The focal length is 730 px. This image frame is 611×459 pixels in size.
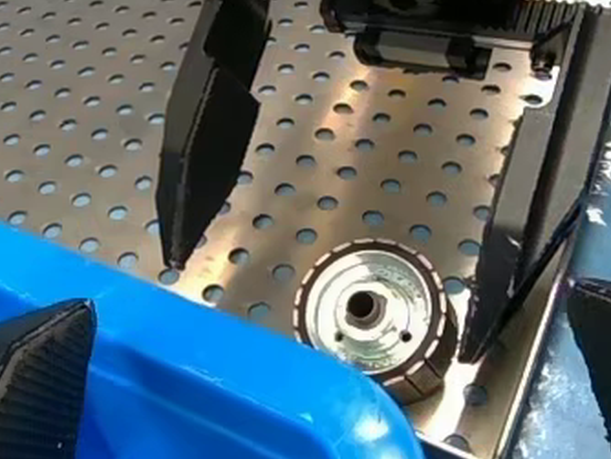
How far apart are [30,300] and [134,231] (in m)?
0.157

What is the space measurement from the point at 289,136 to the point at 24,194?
0.114 m

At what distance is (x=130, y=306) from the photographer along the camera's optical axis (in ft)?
0.398

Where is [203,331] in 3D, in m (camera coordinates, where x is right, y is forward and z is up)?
(-0.017, 0.118, -0.017)

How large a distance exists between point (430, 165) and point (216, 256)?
0.093 m

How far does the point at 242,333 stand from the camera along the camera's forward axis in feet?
0.384

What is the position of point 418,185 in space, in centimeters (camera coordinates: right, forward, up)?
(4.3, 28.4, 1.7)

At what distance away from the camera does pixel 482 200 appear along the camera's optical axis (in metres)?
0.275

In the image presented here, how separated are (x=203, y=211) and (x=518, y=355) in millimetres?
91

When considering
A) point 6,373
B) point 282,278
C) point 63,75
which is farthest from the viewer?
point 63,75

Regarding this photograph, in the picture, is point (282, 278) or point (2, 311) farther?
point (282, 278)

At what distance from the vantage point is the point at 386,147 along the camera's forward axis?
11.79 inches

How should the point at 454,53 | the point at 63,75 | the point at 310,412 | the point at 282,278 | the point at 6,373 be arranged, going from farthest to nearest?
the point at 63,75 > the point at 282,278 > the point at 454,53 > the point at 310,412 > the point at 6,373

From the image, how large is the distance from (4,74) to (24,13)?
0.195 feet

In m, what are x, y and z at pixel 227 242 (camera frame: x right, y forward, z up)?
(-0.029, 0.270, -0.005)

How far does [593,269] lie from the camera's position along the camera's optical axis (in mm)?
271

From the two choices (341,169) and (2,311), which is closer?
(2,311)

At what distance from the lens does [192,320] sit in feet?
0.390

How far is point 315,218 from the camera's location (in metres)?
0.280

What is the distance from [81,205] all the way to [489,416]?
185 mm

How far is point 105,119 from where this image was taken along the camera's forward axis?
32.5cm

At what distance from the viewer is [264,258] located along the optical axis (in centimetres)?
26.6

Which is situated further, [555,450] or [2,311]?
[555,450]
